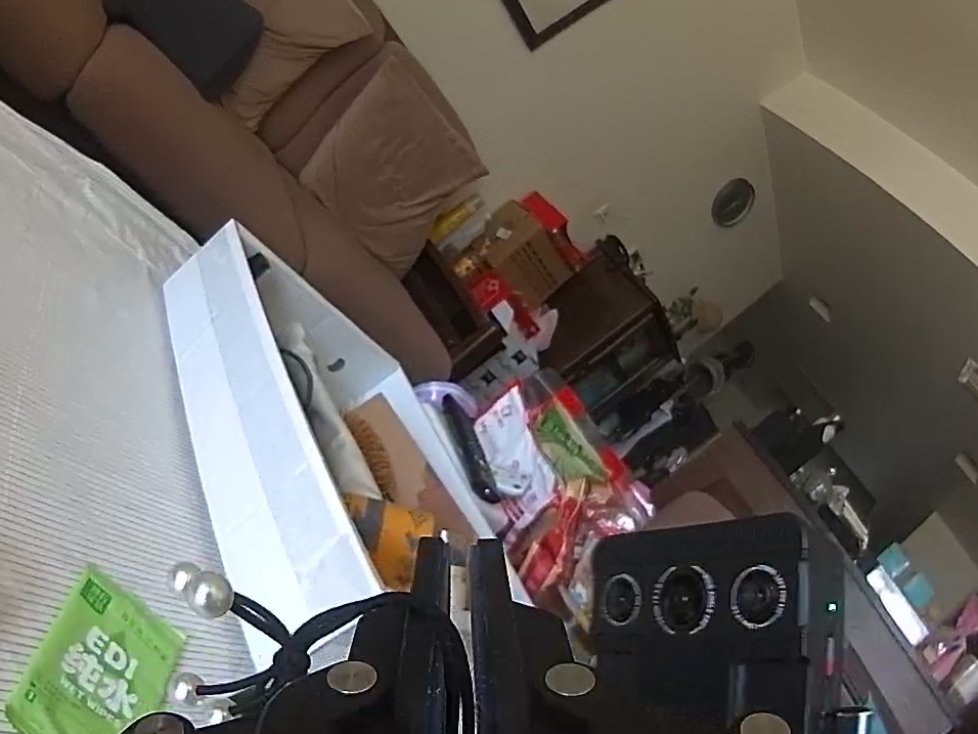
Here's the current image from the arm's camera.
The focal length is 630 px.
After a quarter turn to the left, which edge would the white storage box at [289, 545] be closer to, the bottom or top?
Bottom
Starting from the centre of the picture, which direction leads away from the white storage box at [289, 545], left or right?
Right
